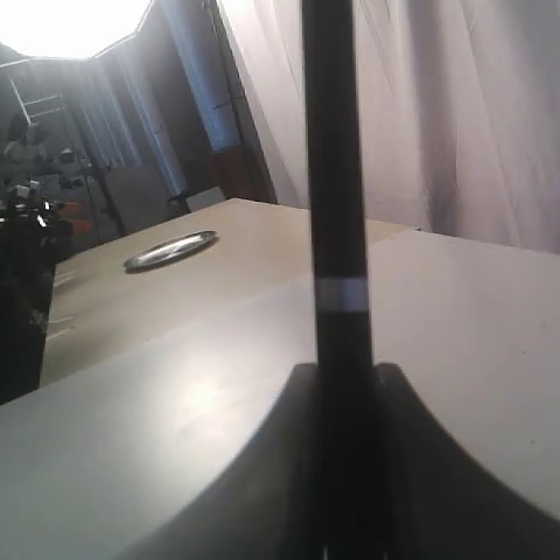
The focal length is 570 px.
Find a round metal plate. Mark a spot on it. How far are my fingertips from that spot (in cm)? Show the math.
Where the fingertips would meet: pixel (343, 416), depth ≈ 12.0 cm
Round metal plate: pixel (180, 247), depth ≈ 148.7 cm
Ahead = object depth - fingertip depth = 148.7 - 12.0 = 136.7 cm
Right of the fingertips ≈ -40.5 cm
Down from the fingertips ≈ -5.2 cm
Total distance = √(ahead² + right² + down²) = √(136.7² + (-40.5)² + (-5.2)²) = 142.7 cm
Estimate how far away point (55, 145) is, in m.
3.337
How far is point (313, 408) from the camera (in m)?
0.102
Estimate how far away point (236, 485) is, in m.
0.078
